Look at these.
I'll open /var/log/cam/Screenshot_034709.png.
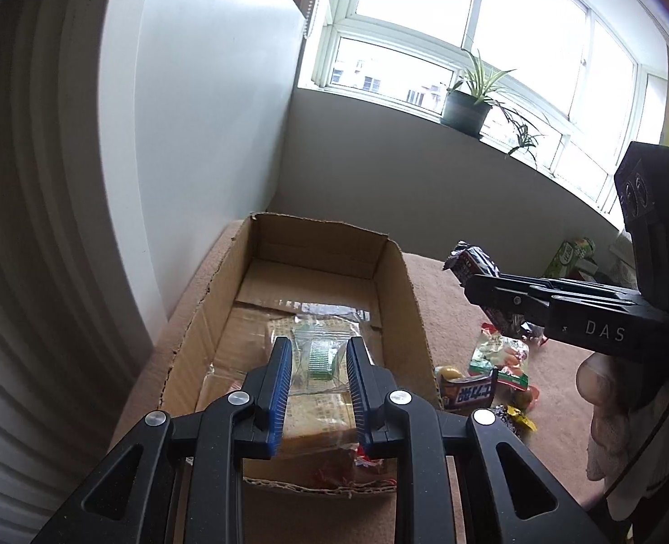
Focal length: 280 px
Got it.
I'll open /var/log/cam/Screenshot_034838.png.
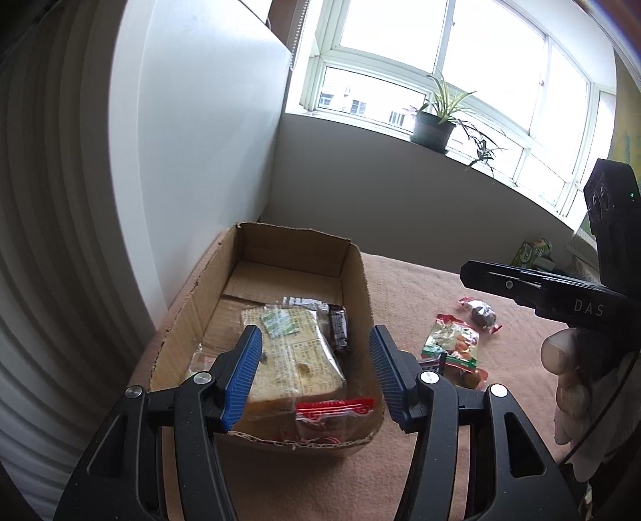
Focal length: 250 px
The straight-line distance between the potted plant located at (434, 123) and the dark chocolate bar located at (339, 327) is 73 cm.
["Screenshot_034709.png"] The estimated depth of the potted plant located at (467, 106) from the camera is 62 cm.
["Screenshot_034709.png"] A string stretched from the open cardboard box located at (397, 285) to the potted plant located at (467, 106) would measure 66 cm.
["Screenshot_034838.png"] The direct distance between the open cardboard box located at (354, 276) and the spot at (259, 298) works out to 12 cm.
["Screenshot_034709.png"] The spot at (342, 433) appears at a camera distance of 15 cm.
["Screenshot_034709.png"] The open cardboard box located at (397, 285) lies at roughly 27 cm from the camera.
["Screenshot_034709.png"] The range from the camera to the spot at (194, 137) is 22 cm.
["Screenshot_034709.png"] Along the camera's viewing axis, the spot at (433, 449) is 5 cm out.
